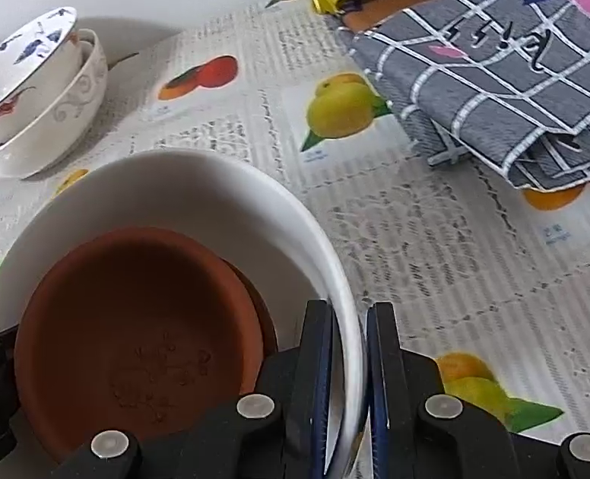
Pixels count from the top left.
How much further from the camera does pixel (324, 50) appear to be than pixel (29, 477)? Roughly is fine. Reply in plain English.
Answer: Roughly 0.29 meters farther from the camera.
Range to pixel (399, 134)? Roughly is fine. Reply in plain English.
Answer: The depth is 0.32 meters.
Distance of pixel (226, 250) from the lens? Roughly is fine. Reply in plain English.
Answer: The depth is 0.14 meters.
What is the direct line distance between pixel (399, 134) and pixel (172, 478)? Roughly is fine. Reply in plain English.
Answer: 0.29 meters or so.
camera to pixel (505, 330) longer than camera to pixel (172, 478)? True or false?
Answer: true
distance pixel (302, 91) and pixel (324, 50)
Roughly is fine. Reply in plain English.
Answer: Just about 0.06 meters.
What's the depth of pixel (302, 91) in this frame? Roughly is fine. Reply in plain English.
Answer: That's 0.37 meters.
